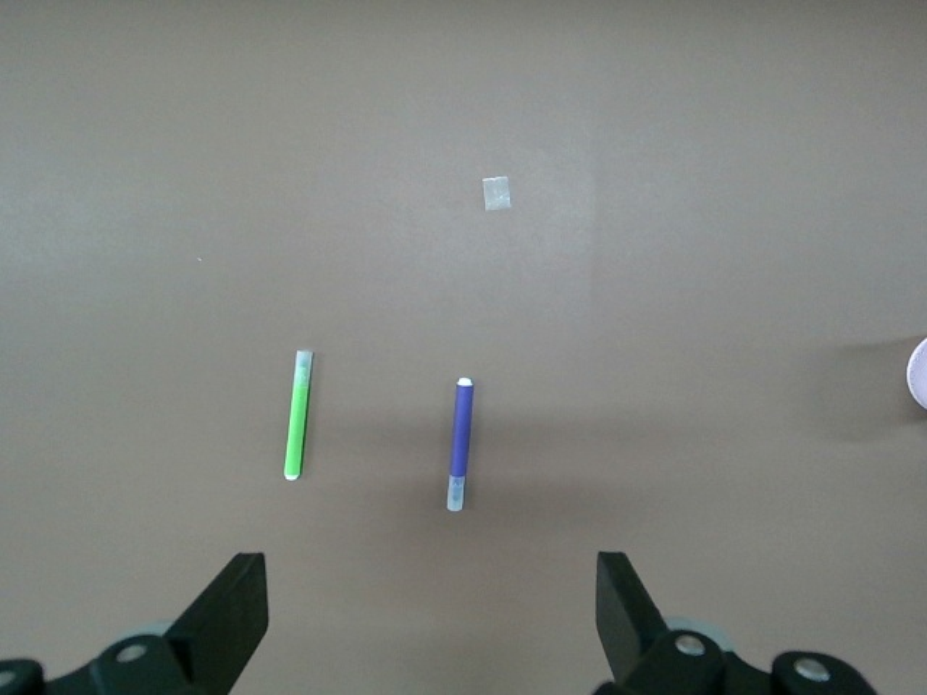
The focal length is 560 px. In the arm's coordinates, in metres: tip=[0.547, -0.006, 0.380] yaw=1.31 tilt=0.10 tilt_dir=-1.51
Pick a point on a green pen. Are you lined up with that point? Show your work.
Green pen: at (296, 414)
Where the gripper would land: (494, 370)
Gap right in the image ≈ -0.198 m
Gap up in the image ≈ -0.041 m
Image right, in the arm's axes = (cos(yaw), sin(yaw)) = (cos(1.31), sin(1.31)) = (0.258, 0.966)
Image up, in the arm's axes = (-sin(yaw), cos(yaw)) = (-0.966, 0.258)
Move = gap right × image right + gap up × image up = -0.198 × (0.258, 0.966) + (-0.041) × (-0.966, 0.258) = (-0.011, -0.202) m
Goal = tip + move = (0.547, -0.006) + (-0.011, -0.202) = (0.536, -0.208) m
Length of the move = √((-0.011)² + (-0.202)²) = 0.202 m
Lined up (within 0.02 m)? 0.202 ≥ 0.02, so no
